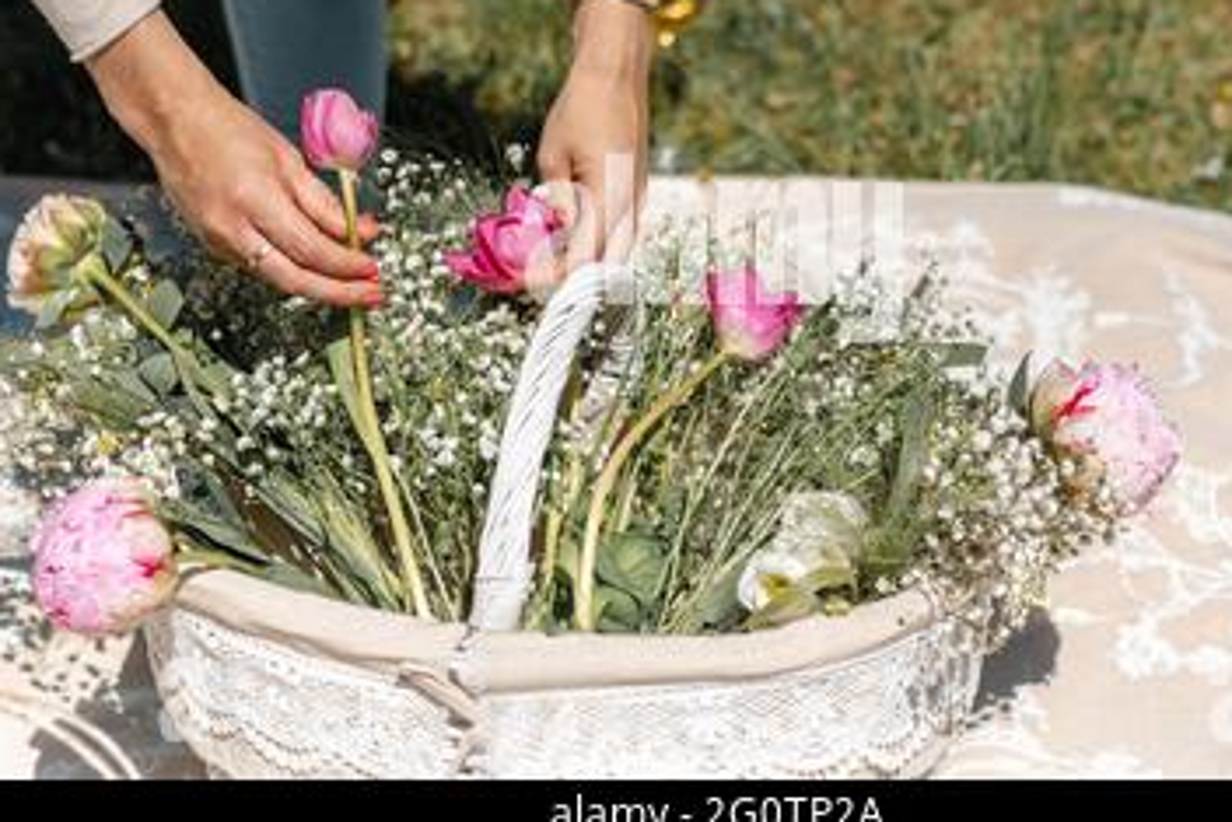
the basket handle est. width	0.02 m
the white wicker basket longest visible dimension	0.42 m
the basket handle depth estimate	2.03 m
